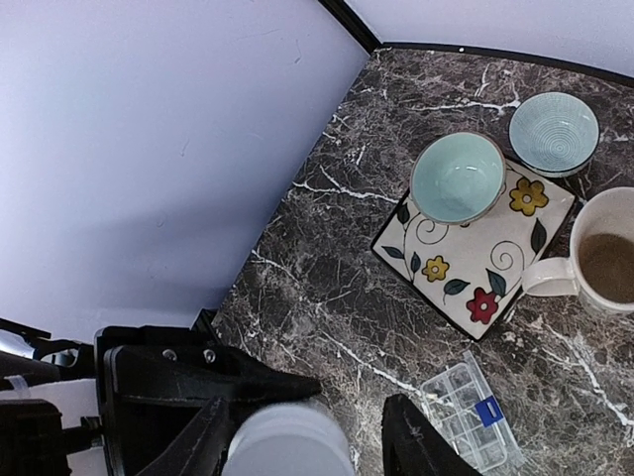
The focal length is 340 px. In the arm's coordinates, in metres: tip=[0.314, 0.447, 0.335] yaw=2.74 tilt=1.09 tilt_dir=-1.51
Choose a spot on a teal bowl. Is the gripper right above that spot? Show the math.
Teal bowl: at (457, 182)
Going straight down, the gripper lands at: (309, 411)
Gap right in the picture ~ 0.003 m
Gap up in the picture ~ 0.244 m
Picture right, in the arm's axes = (cos(yaw), sin(yaw)) = (cos(2.74), sin(2.74)) = (-0.920, 0.391)
Picture up, in the arm's axes = (-sin(yaw), cos(yaw)) = (-0.391, -0.920)
Move = gap right * picture right + gap up * picture up = 0.003 * (-0.920, 0.391) + 0.244 * (-0.391, -0.920) = (-0.098, -0.223) m
Goal = tip + move = (0.314, 0.447) + (-0.098, -0.223) = (0.216, 0.224) m
Distance to move = sqrt((-0.098)**2 + (-0.223)**2) = 0.244 m
Lined up (within 0.02 m)? 0.244 >= 0.02, so no
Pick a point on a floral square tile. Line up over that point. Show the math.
Floral square tile: at (466, 268)
Going straight down, the gripper lands at: (309, 411)
Gap right in the picture ~ -0.017 m (measured parallel to the ground, though from here the point appears right of the landing spot)
Gap up in the picture ~ 0.144 m
Picture right, in the arm's axes = (cos(yaw), sin(yaw)) = (cos(2.74), sin(2.74)) = (-0.920, 0.391)
Picture up, in the arm's axes = (-sin(yaw), cos(yaw)) = (-0.391, -0.920)
Move = gap right * picture right + gap up * picture up = -0.017 * (-0.920, 0.391) + 0.144 * (-0.391, -0.920) = (-0.041, -0.139) m
Goal = tip + move = (0.314, 0.447) + (-0.041, -0.139) = (0.273, 0.308) m
Distance to move = sqrt((-0.041)**2 + (-0.139)**2) = 0.145 m
Lined up to begin with (within 0.02 m)? 0.145 >= 0.02, so no
